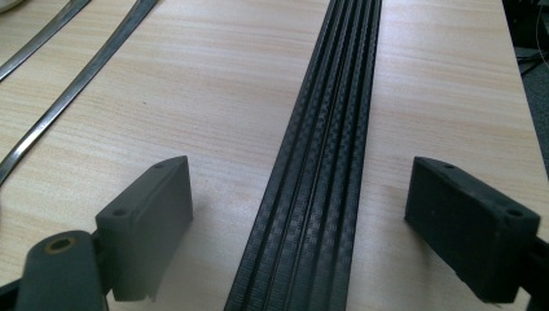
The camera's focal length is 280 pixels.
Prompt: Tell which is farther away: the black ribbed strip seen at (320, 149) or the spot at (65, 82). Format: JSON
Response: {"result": "spot at (65, 82)"}

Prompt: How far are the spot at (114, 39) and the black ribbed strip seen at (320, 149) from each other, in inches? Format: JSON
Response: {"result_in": 4.9}

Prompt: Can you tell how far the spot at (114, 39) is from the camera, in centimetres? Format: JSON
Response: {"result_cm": 15.0}

